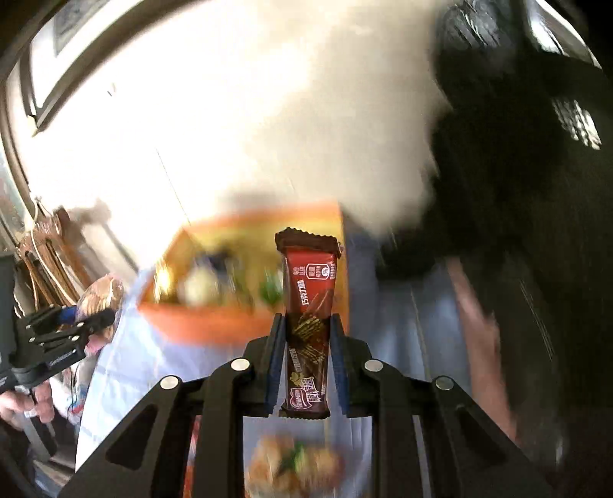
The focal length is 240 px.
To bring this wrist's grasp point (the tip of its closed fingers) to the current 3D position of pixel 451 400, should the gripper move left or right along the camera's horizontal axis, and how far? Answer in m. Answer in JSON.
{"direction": "right", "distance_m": 0.042}

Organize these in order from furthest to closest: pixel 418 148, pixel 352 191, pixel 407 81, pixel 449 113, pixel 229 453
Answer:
1. pixel 352 191
2. pixel 418 148
3. pixel 407 81
4. pixel 449 113
5. pixel 229 453

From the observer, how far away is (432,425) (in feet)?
0.17

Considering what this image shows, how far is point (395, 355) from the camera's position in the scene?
30.9 cm

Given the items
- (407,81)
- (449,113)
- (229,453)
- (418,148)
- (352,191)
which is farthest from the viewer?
(352,191)

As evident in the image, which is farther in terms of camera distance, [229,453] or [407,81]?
[407,81]

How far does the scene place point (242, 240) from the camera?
429mm

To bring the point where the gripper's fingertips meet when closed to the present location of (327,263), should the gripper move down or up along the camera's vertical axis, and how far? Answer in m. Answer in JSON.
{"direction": "up", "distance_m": 0.035}

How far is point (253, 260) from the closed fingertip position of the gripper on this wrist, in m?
0.34

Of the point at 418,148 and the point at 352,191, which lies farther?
the point at 352,191

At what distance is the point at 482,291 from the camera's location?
0.28m

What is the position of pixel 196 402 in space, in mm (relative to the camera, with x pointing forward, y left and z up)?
(61, 36, -46)

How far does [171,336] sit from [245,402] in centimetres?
39.2

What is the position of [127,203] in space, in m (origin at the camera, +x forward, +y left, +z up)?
(0.377, 0.373, 0.119)

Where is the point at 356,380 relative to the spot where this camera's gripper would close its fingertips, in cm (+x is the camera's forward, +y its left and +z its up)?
(-5.8, -1.6, -0.3)

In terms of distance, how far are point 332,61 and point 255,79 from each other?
10.4 cm

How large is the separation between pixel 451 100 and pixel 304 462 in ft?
1.49

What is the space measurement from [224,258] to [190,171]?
174 mm

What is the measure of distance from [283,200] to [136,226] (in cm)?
34.1

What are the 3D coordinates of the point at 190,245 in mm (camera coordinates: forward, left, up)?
(446, 238, 32)

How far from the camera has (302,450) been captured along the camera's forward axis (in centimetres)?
23.3

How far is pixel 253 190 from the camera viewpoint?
0.36 metres

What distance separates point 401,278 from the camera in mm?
359

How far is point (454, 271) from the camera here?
379 millimetres

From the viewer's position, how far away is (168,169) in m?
0.33

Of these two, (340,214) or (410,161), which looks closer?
(410,161)

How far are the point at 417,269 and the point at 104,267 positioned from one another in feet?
2.69
